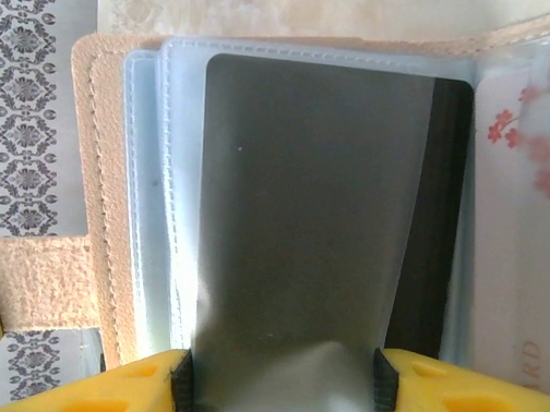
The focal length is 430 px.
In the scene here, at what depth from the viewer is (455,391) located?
69mm

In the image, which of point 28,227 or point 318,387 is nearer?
point 318,387

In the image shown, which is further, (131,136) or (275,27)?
(275,27)

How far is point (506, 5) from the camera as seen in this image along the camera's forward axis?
8.5cm

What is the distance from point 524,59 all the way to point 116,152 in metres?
0.082

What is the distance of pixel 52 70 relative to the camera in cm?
56.2

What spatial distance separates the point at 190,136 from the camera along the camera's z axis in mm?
80

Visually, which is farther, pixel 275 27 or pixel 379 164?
pixel 275 27

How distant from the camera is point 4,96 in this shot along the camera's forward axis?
21.52 inches

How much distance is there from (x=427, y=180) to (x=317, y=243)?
2.6 centimetres

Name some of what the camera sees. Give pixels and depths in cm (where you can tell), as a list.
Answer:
- thin grey rectangular plastic card (307, 215): 8.1 cm
- clear stitched pocket (170, 160)
- pale blossom-printed card (547, 215): 8.0 cm

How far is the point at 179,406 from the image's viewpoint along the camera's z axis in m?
0.083

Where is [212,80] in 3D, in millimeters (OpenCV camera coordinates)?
(-11, -23, 78)

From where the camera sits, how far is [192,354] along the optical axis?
85 millimetres

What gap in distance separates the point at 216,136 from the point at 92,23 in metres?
0.584

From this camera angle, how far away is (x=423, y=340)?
92 millimetres

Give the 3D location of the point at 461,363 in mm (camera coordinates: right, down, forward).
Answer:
(41, 35, 93)
